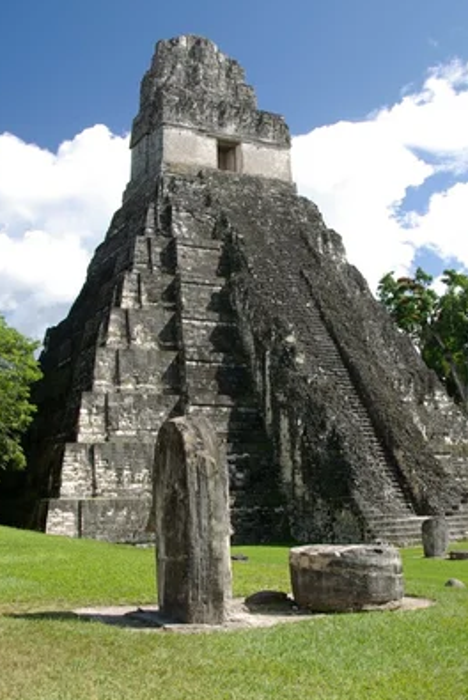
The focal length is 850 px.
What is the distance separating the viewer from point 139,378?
63.5ft

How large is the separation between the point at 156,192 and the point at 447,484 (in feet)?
38.6

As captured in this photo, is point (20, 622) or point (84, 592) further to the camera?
point (84, 592)

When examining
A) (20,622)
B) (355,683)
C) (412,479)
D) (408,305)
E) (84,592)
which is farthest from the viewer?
(408,305)

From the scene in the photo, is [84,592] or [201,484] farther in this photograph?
[84,592]

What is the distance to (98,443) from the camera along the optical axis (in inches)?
700

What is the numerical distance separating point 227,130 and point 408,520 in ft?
48.1

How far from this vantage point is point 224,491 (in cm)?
718

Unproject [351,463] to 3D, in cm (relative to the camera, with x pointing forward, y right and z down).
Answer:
(1702, 238, 229)

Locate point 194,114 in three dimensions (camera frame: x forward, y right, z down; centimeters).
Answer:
(2586, -118, -704)

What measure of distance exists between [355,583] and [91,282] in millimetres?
18601

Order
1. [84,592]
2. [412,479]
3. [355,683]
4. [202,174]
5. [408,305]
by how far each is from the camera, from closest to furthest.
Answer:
[355,683]
[84,592]
[412,479]
[202,174]
[408,305]

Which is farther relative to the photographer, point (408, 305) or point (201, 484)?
point (408, 305)

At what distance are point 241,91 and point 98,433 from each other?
46.2ft

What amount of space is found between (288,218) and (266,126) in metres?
3.52

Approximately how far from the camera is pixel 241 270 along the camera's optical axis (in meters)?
22.0

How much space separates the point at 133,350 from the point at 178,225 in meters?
4.68

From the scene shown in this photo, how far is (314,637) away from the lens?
620 centimetres

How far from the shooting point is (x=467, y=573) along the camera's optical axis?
11.5 metres

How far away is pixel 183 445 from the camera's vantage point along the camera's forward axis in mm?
7178

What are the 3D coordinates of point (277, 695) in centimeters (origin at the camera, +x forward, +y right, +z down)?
(454, 23, 188)

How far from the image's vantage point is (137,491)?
57.8 feet

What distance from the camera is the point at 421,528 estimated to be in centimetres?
1610
